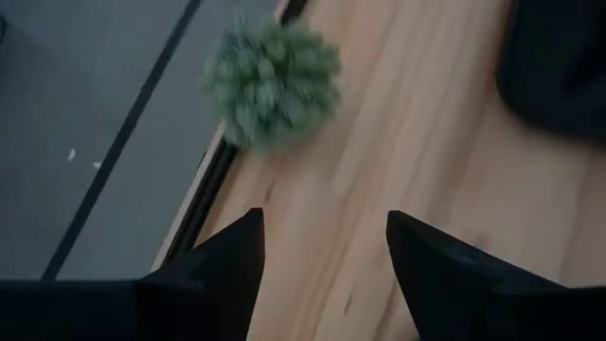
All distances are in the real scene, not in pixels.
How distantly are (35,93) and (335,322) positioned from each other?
2.196 meters

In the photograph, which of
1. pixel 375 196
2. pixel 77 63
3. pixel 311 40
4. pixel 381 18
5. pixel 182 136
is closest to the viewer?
pixel 311 40

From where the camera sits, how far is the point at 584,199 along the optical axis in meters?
0.316

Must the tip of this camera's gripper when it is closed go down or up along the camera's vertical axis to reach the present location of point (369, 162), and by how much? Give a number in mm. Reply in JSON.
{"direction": "up", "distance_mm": 32}

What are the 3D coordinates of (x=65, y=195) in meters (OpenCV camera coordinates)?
(-1.200, 0.111, 1.522)

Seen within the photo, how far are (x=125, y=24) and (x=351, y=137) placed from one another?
1915 mm

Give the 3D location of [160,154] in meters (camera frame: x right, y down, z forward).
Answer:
(-0.691, -0.089, 1.460)

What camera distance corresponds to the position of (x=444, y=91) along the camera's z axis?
377 mm

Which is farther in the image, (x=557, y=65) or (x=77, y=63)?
(x=77, y=63)

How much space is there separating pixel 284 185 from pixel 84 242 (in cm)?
148.7

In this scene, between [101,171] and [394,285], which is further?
[101,171]

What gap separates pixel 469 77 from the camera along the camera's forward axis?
0.376m

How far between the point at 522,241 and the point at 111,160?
1.701 m

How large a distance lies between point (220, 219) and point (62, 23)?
7.247 feet

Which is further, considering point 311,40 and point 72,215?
point 72,215

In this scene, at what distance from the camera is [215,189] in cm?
39.4

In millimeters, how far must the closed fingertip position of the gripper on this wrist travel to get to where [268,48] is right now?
224

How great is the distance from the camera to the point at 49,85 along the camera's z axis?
1.728m

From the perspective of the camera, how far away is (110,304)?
0.034m

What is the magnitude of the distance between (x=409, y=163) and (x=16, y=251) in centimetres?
196.1

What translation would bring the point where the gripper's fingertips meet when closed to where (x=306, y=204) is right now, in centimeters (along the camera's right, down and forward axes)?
(-0.9, 1.8, 26.4)

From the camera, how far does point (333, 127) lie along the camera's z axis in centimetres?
39.1

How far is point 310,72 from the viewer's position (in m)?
0.299

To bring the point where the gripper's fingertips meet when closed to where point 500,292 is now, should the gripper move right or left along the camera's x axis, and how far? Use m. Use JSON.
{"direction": "right", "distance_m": 0.026}

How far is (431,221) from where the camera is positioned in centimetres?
34.3

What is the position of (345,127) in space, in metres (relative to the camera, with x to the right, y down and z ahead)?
(0.051, -0.058, 0.389)

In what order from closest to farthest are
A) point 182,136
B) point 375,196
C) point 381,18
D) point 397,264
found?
point 397,264 < point 375,196 < point 381,18 < point 182,136
